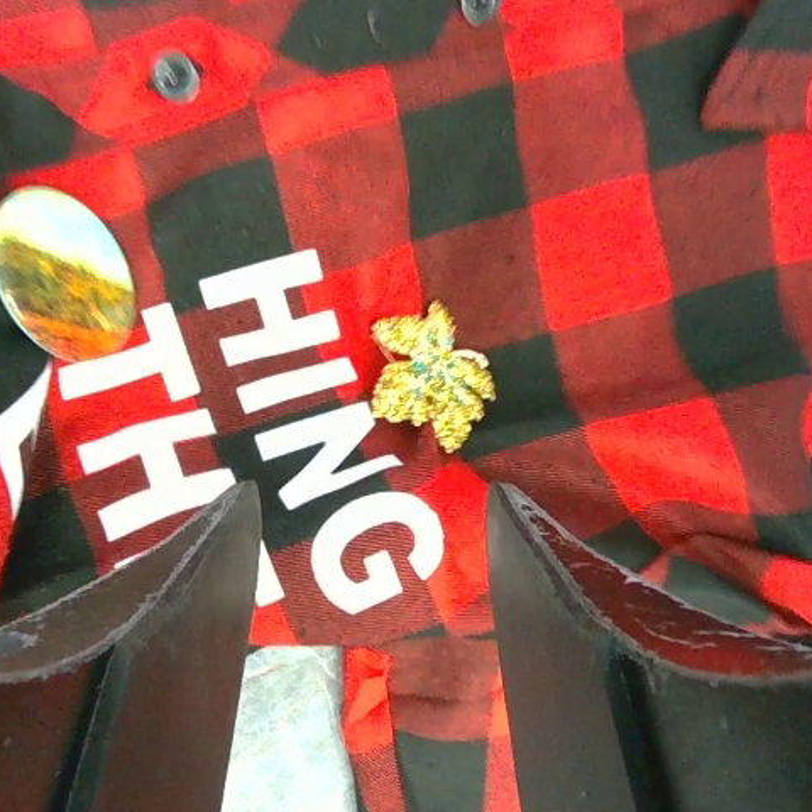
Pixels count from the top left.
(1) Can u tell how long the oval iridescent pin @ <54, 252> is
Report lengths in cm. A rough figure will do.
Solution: about 5 centimetres
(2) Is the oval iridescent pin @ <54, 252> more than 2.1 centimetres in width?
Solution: yep
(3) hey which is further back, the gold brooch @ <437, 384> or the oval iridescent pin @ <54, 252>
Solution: the gold brooch
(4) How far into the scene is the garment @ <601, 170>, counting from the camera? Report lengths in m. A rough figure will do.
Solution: about 0.22 metres
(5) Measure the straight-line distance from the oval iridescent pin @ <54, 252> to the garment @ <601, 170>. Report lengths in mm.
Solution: about 157 millimetres
